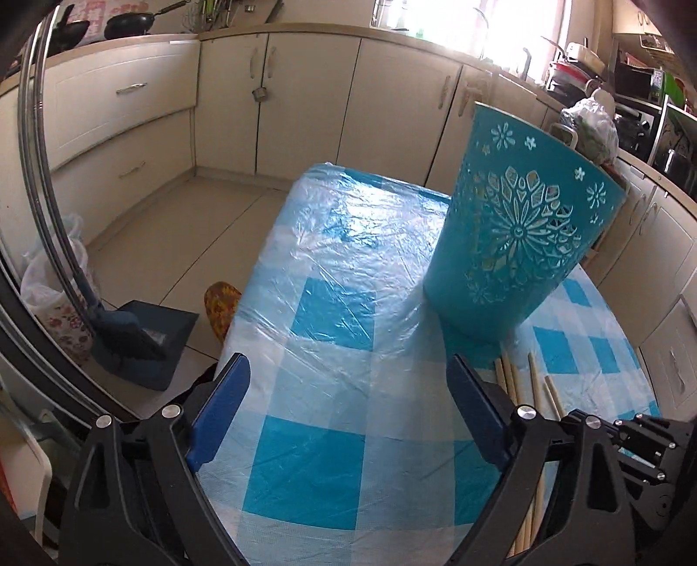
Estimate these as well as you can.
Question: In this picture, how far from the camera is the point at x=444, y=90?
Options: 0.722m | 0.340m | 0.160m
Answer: 0.722m

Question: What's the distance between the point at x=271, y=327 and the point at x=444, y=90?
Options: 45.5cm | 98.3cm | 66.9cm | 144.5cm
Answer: 98.3cm

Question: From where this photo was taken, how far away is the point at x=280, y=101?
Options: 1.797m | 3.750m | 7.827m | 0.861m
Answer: 0.861m

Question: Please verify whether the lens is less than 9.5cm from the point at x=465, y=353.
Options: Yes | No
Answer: No

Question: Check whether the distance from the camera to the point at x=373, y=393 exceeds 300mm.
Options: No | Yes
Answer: No

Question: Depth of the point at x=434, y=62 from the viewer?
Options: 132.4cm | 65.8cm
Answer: 65.8cm

